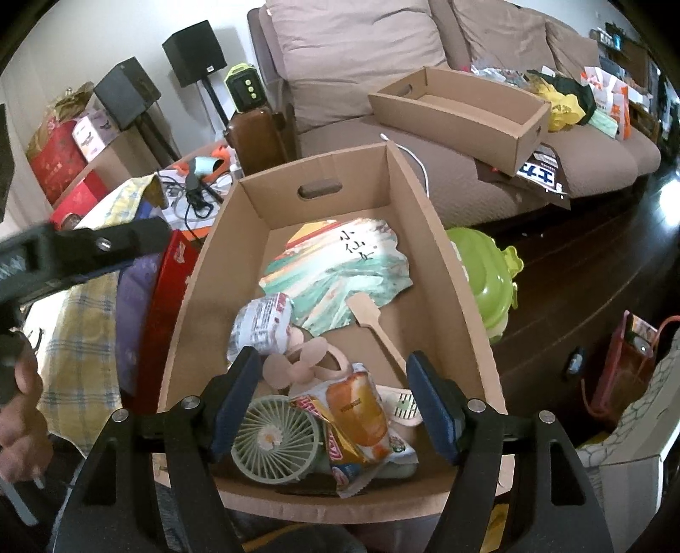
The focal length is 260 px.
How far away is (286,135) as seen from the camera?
15.25 inches

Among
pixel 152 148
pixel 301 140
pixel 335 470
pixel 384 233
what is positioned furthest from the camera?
pixel 152 148

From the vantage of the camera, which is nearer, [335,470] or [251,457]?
[335,470]

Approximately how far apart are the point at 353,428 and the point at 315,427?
0.040 m

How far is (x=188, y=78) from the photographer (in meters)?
0.594

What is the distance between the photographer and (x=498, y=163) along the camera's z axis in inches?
14.74

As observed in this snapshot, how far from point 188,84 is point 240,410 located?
103.5 centimetres

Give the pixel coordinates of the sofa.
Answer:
(366, 55)

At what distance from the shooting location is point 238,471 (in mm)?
182

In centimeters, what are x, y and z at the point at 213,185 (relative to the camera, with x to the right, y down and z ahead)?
(-30.8, -24.7, 59.0)

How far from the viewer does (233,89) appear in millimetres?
332

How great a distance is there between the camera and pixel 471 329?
0.482 ft

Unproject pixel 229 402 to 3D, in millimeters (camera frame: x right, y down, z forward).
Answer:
(-35, 41, 76)

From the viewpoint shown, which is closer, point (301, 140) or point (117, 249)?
point (117, 249)

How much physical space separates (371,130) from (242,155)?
341mm

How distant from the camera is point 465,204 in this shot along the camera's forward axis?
1.354 feet

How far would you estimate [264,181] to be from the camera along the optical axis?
358mm

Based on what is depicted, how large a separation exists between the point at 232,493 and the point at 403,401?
0.159m
